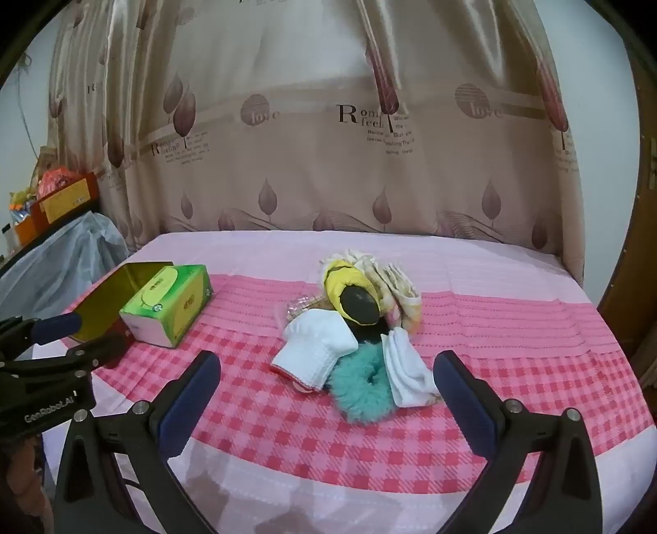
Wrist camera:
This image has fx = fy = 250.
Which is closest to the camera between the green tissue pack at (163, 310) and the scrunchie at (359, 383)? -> the scrunchie
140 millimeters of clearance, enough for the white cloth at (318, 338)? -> yep
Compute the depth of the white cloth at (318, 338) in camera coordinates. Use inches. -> around 9.6 inches
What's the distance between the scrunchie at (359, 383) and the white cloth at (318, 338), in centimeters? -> around 6.0 centimeters
